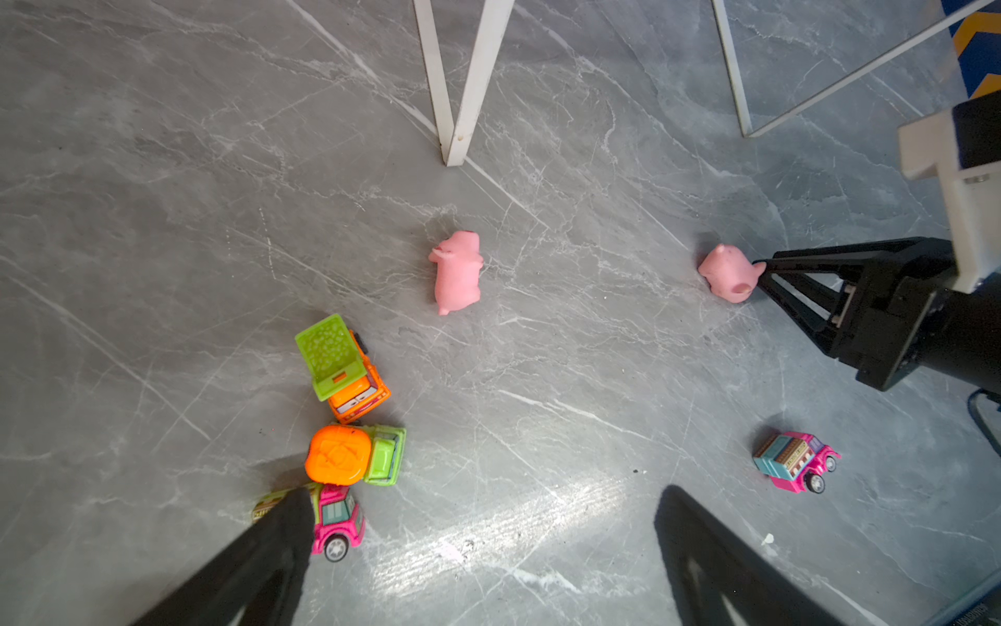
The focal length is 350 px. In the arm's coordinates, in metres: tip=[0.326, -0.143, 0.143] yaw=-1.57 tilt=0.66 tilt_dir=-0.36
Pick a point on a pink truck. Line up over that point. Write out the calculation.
Pink truck: pixel (335, 520)
Going straight down, the gripper lands at: (429, 426)
Offset right in the image: about -0.048 m
Offset up in the image: about -0.037 m
Image right, in the arm's axes = (cos(yaw), sin(yaw)) = (cos(-1.57), sin(-1.57)) = (0.001, -1.000)
Image up, in the arm's axes = (-sin(yaw), cos(yaw)) = (1.000, 0.001)
Move = offset right * image right + offset up * image up = -0.048 * (0.001, -1.000) + (-0.037) * (1.000, 0.001) = (-0.037, 0.048) m
New position = tip + move = (0.326, -0.143) + (-0.037, 0.048) = (0.289, -0.095) m
Distance to move = sqrt((-0.037)^2 + 0.048^2) = 0.061 m
Lined up before moving (within 0.02 m)? 0.061 >= 0.02, so no
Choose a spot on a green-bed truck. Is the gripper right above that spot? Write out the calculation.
Green-bed truck: pixel (344, 368)
Going straight down, the gripper lands at: (429, 426)
Offset right in the image: about -0.047 m
Offset up in the image: about 0.034 m
Image right, in the arm's axes = (cos(yaw), sin(yaw)) = (cos(-1.57), sin(-1.57)) = (0.001, -1.000)
Image up, in the arm's axes = (-sin(yaw), cos(yaw)) = (1.000, 0.001)
Move = offset right * image right + offset up * image up = -0.047 * (0.001, -1.000) + 0.034 * (1.000, 0.001) = (0.034, 0.047) m
New position = tip + move = (0.326, -0.143) + (0.034, 0.047) = (0.360, -0.096) m
Distance to move = sqrt(0.034^2 + 0.047^2) = 0.058 m
Lined up (within 0.02 m)? 0.058 >= 0.02, so no
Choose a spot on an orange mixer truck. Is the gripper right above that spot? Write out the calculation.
Orange mixer truck: pixel (352, 455)
Going straight down, the gripper lands at: (429, 426)
Offset right in the image: about -0.041 m
Offset up in the image: about -0.006 m
Image right, in the arm's axes = (cos(yaw), sin(yaw)) = (cos(-1.57), sin(-1.57)) = (0.001, -1.000)
Image up, in the arm's axes = (-sin(yaw), cos(yaw)) = (1.000, 0.001)
Move = offset right * image right + offset up * image up = -0.041 * (0.001, -1.000) + (-0.006) * (1.000, 0.001) = (-0.006, 0.041) m
New position = tip + move = (0.326, -0.143) + (-0.006, 0.041) = (0.320, -0.102) m
Distance to move = sqrt((-0.006)^2 + 0.041^2) = 0.041 m
Lined up (within 0.02 m)? 0.041 >= 0.02, so no
